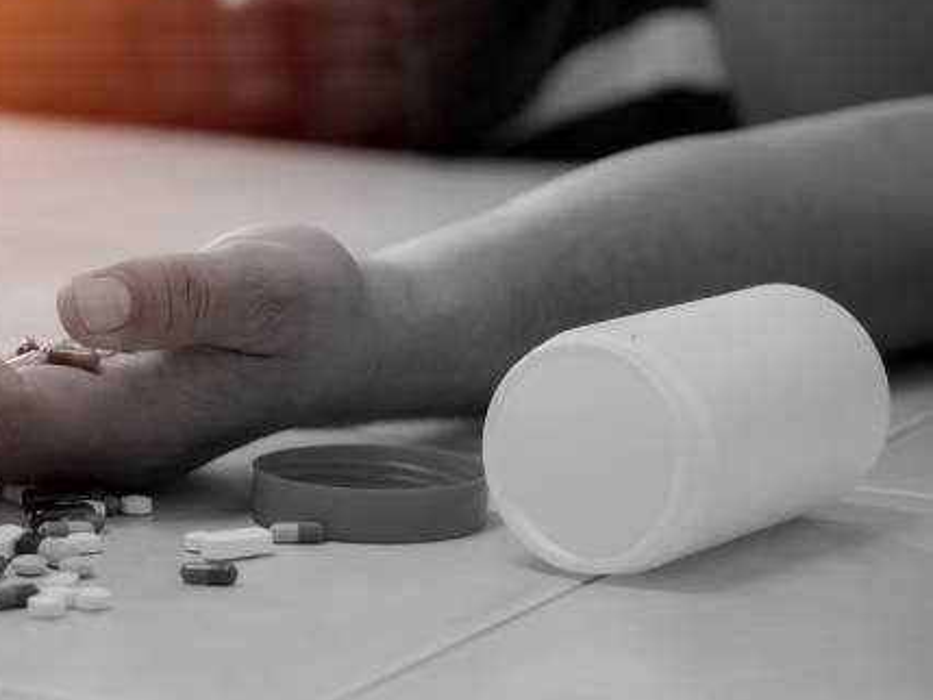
- Grasp planning: width of the white plastic pill bottle near column 683, row 429? Reply in plain English.
- About 5.6 centimeters.
- Length of the white plastic pill bottle near column 683, row 429 (longest side)? Reply in plain English.
- Around 9.5 centimeters long.
- Tell me how far into the scene the white plastic pill bottle near column 683, row 429 sits, measured from the camera. Reply in plain English.
- I'd say 82.9 centimeters.
